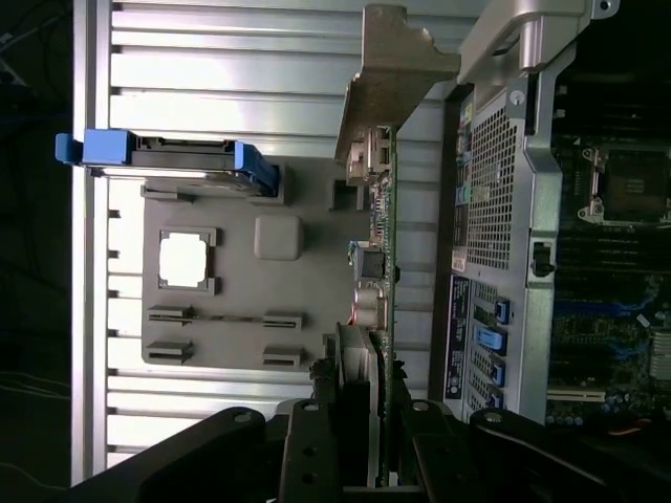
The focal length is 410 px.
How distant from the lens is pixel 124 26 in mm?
395

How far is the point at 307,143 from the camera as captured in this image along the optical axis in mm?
397

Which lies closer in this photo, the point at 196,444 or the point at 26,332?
the point at 196,444

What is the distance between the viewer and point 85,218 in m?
0.404

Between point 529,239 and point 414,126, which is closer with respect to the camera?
point 529,239

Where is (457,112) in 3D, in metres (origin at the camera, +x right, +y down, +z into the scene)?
(0.112, -0.132, 0.375)

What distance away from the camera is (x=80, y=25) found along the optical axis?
0.397 meters

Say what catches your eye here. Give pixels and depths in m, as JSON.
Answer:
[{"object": "gpu", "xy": [375, 261], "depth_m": 0.140}, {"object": "silver metal bracket", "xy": [393, 72], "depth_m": 0.099}]

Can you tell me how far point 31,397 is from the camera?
1333 millimetres

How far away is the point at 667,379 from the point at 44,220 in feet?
5.043

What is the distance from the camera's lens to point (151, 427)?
416 millimetres

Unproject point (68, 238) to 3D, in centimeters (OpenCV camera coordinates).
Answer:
(-83.2, -5.7, 128.0)

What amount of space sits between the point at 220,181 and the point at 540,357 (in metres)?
0.223

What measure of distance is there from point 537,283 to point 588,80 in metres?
0.247

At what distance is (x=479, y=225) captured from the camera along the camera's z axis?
12.53 inches

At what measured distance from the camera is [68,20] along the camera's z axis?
48.91 inches

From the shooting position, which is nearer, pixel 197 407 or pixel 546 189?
pixel 546 189

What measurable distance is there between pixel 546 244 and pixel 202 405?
347 millimetres
